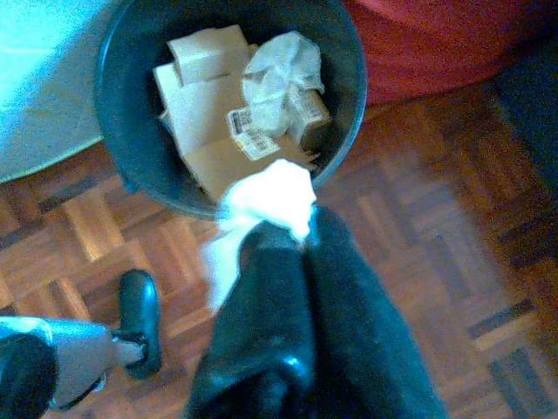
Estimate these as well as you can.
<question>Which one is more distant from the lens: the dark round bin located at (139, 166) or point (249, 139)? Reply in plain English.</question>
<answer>Point (249, 139) lies farther out.</answer>
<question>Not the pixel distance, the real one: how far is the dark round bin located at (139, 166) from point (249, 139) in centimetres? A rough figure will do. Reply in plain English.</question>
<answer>I get 15 cm.</answer>
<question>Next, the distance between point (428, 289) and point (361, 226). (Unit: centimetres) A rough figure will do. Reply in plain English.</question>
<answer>The distance is about 18 cm.</answer>
